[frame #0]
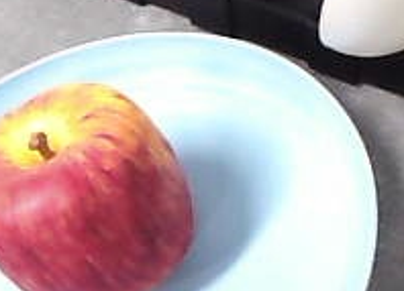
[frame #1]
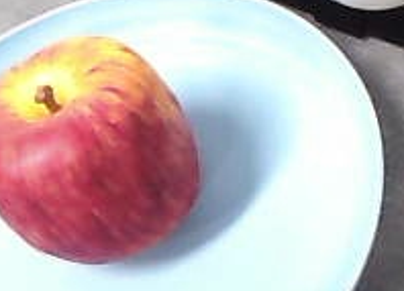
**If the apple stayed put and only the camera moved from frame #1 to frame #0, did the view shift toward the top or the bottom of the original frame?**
the top

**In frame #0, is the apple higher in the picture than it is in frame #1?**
no

